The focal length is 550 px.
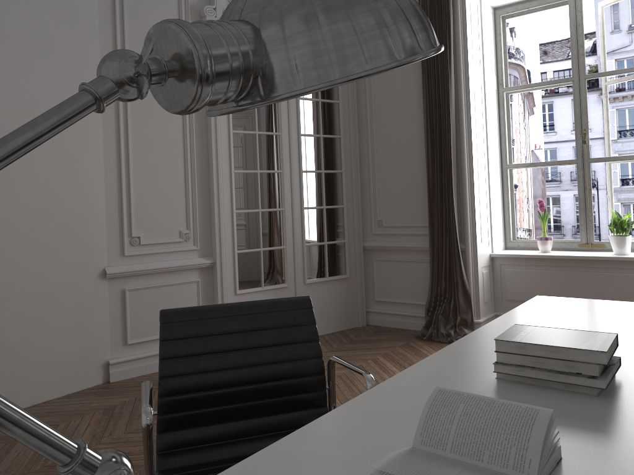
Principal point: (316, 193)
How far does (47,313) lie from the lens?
141 inches

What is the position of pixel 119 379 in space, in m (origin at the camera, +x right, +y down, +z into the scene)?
(-1.42, 1.34, 3.93)

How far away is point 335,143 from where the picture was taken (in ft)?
17.1

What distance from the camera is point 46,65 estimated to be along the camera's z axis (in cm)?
366

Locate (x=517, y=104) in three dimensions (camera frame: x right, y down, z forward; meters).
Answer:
(2.87, -1.27, 7.82)

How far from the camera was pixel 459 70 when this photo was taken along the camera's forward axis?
4.74m

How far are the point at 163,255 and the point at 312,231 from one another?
1.40m

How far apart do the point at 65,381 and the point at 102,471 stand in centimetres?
384

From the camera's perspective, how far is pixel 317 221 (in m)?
5.04

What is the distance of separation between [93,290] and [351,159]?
102 inches

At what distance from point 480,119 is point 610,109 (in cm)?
339

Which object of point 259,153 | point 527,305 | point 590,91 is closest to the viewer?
point 527,305

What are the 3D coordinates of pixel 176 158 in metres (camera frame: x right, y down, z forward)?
(-1.10, -0.28, 4.29)

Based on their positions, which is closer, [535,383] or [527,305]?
[535,383]

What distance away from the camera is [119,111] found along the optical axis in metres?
4.03

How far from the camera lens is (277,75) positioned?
413 mm

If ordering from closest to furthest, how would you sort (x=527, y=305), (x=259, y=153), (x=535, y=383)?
(x=535, y=383)
(x=527, y=305)
(x=259, y=153)

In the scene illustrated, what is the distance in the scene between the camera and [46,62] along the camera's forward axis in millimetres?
3661

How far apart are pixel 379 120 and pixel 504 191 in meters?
1.38

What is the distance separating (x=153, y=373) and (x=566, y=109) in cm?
631

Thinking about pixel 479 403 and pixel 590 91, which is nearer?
pixel 479 403

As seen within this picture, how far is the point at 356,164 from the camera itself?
17.5 ft

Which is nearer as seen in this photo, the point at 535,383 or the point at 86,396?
the point at 535,383
